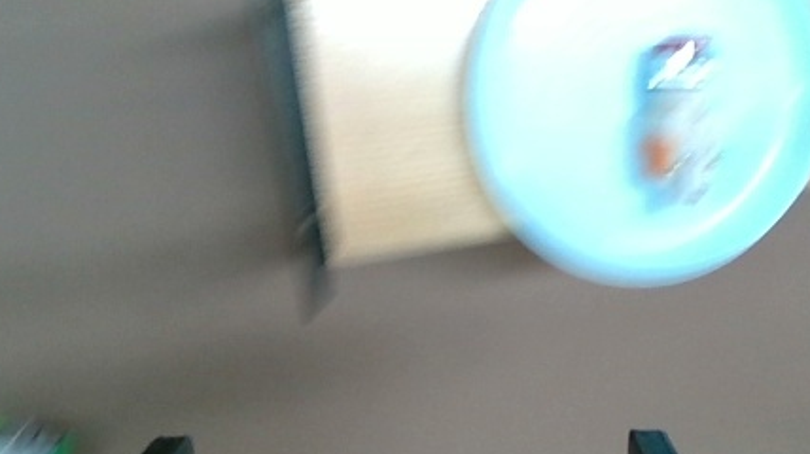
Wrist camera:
Would the button seen at (672,99) be in the half of this photo touching the neighbouring image if the neighbour went on the left?

no

If the left and right halves of the photo were swapped, would the part of the plate seen at (570,186) end up in the left half?

yes

If this image were displayed normally, would the part of the plate seen at (570,186) show up on the right or left half?

right

